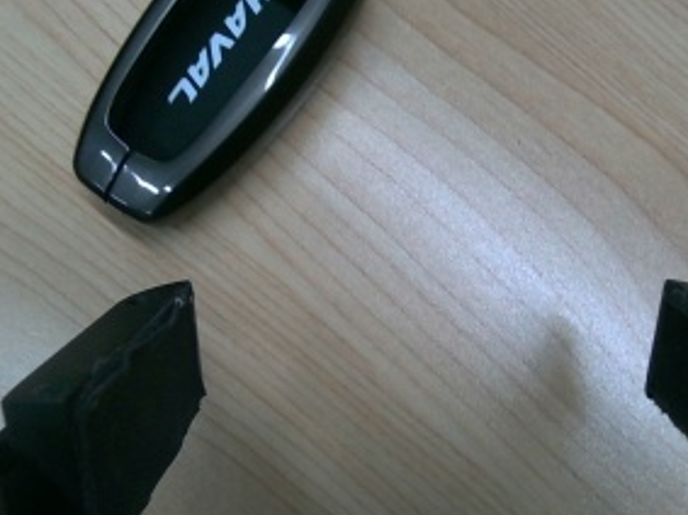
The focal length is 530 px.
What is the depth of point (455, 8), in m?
0.137
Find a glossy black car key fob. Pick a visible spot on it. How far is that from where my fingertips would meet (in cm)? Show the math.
Where the fingertips would meet: pixel (420, 304), depth ~ 11.2 cm
Glossy black car key fob: pixel (222, 49), depth ~ 12.6 cm
Ahead = object depth - fingertip depth = 12.6 - 11.2 = 1.4 cm
Right of the fingertips ~ -4.6 cm
Down from the fingertips ~ -6.0 cm
Total distance = sqrt(ahead**2 + right**2 + down**2) = sqrt(1.4**2 + (-4.6)**2 + (-6.0)**2) = 7.7 cm
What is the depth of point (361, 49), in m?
0.135
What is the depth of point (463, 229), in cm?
12.7
